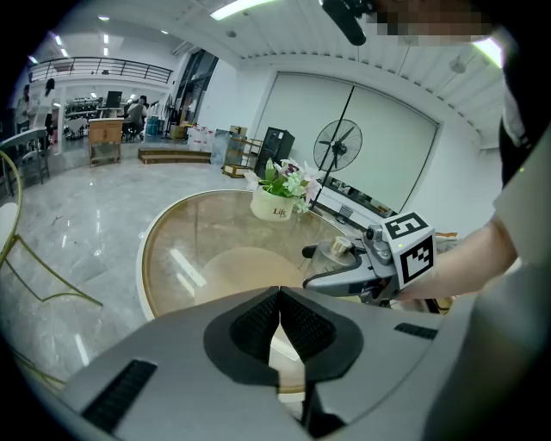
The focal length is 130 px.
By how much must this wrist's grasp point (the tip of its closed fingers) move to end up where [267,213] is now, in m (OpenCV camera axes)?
(-0.039, -0.080, 0.247)

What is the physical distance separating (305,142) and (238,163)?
1530 mm

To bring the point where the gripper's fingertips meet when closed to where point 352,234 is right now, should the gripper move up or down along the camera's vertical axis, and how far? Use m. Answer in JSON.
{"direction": "down", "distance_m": 0.137}

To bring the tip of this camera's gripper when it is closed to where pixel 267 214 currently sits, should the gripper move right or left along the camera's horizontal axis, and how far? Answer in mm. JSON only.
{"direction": "left", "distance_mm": 40}

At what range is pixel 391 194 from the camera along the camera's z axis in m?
1.97

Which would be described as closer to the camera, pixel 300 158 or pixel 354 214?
pixel 354 214

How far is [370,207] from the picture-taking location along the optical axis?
226.6 cm

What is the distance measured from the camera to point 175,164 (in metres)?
1.91

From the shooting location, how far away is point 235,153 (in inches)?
89.53

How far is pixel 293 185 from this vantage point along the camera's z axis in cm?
28.8

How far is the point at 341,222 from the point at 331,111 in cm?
217.4

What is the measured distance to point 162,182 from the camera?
1259 mm

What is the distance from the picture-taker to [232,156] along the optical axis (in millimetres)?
2368

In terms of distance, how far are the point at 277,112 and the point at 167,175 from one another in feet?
8.40

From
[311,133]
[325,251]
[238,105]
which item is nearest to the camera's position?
[325,251]

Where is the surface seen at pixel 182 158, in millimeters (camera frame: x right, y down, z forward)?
(-1950, -1323, 2143)

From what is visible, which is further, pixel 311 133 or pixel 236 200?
pixel 311 133

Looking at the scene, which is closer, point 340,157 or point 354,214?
point 340,157

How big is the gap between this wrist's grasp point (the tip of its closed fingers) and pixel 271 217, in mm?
265

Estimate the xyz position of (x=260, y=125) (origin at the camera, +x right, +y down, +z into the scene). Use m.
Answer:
(-0.437, -2.328, 2.666)

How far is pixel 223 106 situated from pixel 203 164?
75.66 inches

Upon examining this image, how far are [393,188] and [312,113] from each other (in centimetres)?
214.9

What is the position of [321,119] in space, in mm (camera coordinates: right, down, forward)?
(842, -2045, 2104)

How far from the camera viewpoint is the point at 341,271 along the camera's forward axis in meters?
0.17

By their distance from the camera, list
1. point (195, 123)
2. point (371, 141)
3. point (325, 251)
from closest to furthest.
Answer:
point (325, 251), point (371, 141), point (195, 123)

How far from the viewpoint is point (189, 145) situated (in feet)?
8.43

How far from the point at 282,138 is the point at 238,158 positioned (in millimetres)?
1206
